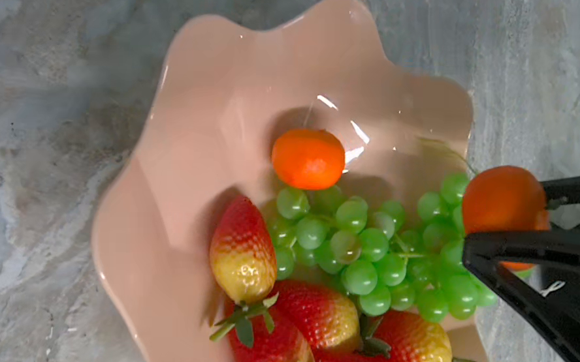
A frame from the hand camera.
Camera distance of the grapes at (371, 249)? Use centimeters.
24.6
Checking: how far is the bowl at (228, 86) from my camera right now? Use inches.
9.5
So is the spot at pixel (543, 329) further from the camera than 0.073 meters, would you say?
yes
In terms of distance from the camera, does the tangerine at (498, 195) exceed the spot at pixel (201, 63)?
no
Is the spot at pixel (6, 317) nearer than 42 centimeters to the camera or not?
yes
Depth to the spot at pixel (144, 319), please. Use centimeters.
19.2
